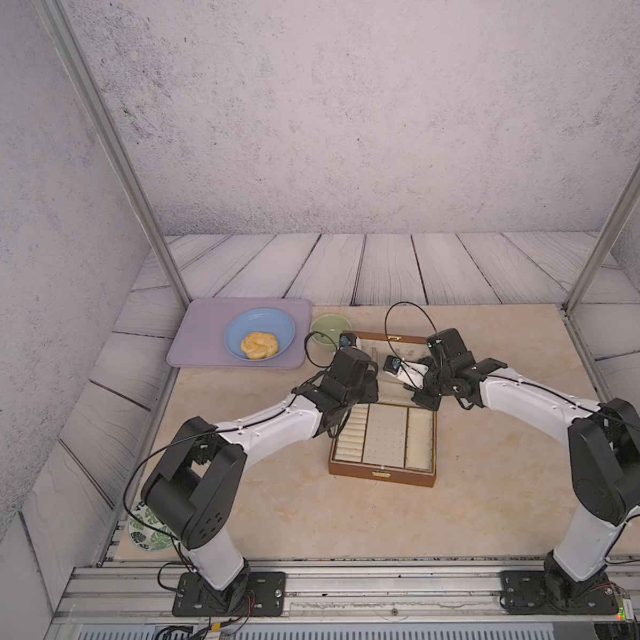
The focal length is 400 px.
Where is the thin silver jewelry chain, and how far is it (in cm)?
(277, 473), 90.3 cm
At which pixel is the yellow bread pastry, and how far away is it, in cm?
(257, 345), 109.6 cm
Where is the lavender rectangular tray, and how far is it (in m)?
(209, 319), 1.205 m
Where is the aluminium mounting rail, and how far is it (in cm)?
(446, 592), 75.8 cm
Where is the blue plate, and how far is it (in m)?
(256, 319), 1.190 m
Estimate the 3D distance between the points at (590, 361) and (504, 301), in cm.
29.4
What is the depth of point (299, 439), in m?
0.619
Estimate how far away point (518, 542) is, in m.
0.812
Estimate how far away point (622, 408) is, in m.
0.505
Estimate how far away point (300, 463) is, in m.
0.922
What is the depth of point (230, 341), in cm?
112.8
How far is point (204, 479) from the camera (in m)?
0.462
